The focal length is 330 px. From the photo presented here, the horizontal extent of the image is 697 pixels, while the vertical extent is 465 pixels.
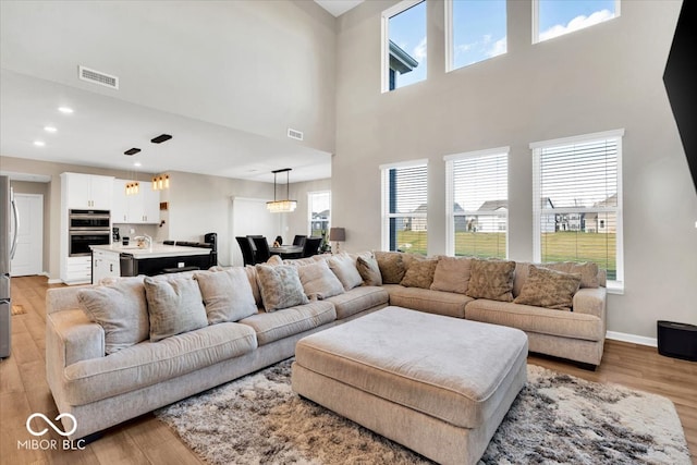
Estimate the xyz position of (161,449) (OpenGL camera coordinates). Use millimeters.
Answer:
(-1038, -1204, -1827)

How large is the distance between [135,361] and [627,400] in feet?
10.9

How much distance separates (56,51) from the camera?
3.26 meters

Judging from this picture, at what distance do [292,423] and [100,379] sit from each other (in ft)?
3.64

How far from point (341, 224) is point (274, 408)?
4.48m

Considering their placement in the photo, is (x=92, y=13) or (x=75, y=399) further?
(x=92, y=13)

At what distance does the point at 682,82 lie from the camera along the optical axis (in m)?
1.26

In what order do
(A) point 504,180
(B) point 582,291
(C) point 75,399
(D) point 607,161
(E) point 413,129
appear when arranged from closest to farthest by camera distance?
(C) point 75,399 < (B) point 582,291 < (D) point 607,161 < (A) point 504,180 < (E) point 413,129

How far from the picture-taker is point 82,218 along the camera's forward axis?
7164mm

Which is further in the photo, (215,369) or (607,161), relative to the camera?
(607,161)

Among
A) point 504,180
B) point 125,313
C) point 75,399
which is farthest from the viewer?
point 504,180

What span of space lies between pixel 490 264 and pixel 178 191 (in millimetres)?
7422

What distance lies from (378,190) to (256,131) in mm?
2263

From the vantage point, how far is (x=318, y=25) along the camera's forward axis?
613 centimetres

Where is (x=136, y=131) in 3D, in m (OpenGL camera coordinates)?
(-3.13, 1.49, -4.85)

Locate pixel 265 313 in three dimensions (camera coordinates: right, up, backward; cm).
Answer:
(-76, -73, -299)

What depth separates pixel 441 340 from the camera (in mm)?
2168

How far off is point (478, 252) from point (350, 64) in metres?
4.26

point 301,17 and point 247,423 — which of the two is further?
point 301,17

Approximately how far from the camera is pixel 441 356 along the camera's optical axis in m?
1.90

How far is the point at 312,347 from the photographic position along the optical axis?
85.3 inches

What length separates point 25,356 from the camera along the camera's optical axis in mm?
3061

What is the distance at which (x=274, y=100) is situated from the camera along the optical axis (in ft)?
17.3
